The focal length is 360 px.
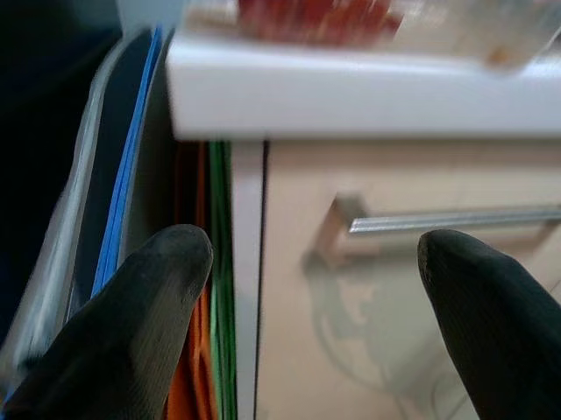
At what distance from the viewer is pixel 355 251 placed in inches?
10.15

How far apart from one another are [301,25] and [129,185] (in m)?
0.136

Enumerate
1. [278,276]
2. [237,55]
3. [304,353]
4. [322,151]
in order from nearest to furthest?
[237,55] < [322,151] < [278,276] < [304,353]

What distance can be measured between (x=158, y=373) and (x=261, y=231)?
0.165 meters

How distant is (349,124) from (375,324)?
0.703 ft

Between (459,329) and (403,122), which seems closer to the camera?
(459,329)

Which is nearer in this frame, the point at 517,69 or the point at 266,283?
the point at 517,69

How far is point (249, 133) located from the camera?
7.01 inches

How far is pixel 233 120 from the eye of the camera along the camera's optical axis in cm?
16.9

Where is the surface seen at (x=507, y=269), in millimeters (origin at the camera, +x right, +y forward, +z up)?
(45, 71, -12)

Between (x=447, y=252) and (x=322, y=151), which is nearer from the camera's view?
(x=447, y=252)

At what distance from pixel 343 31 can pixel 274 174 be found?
3.24 inches

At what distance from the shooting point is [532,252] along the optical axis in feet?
0.962

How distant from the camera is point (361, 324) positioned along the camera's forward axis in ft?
1.057

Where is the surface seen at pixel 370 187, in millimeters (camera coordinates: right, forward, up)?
(53, 220, 14)

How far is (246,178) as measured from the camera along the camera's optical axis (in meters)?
0.207

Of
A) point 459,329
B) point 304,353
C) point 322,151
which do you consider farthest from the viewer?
point 304,353

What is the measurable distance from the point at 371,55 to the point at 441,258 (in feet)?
0.355

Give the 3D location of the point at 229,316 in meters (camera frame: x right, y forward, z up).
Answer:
(-0.046, 0.294, -0.088)

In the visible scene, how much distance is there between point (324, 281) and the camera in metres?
0.275

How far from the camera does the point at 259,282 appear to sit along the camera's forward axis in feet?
0.872

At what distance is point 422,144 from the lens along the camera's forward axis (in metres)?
0.205
